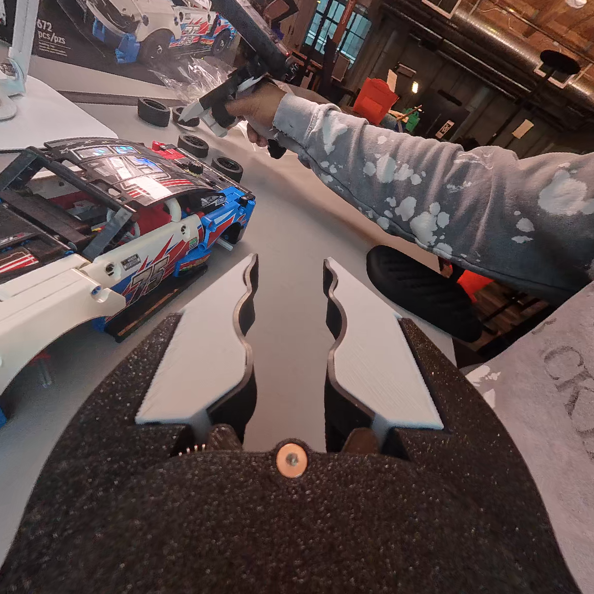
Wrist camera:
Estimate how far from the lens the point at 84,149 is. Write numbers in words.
seven inches
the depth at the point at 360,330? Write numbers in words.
four inches
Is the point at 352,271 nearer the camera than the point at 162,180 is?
nope
